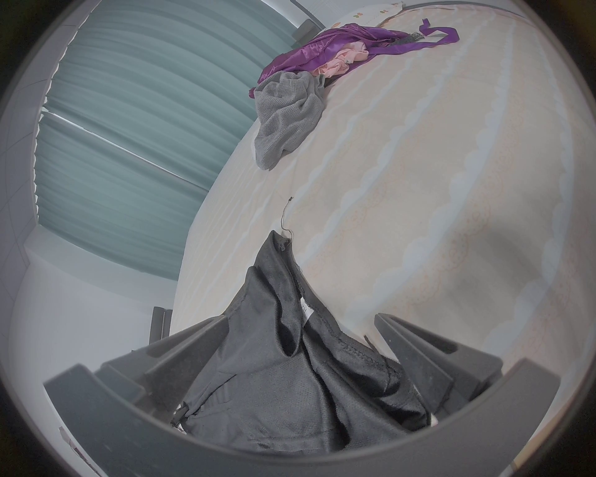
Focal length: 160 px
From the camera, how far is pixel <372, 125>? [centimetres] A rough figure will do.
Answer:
15 centimetres
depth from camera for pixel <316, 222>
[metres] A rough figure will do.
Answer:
0.17 metres
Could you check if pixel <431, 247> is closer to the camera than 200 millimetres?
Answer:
yes
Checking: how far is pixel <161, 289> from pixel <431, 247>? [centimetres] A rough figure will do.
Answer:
281 centimetres
